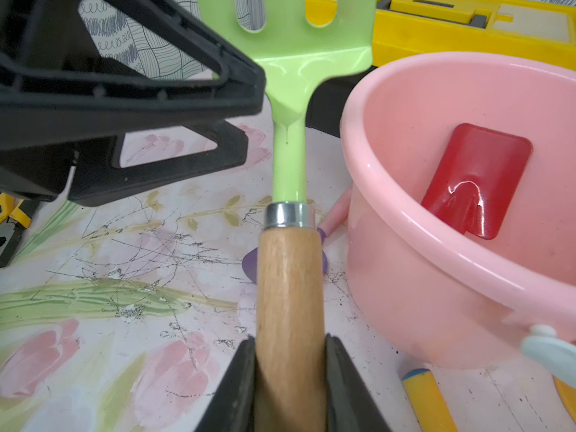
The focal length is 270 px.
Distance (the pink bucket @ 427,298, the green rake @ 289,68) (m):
0.143
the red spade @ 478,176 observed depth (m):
0.249
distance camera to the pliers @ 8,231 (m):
0.324
